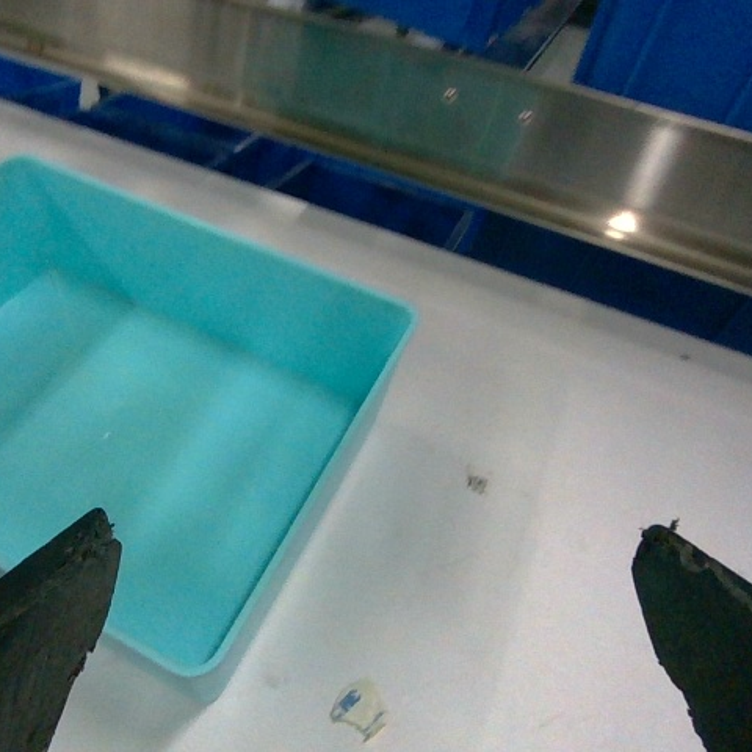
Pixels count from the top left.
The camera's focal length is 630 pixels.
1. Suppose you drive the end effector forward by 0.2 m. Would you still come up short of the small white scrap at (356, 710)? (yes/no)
no
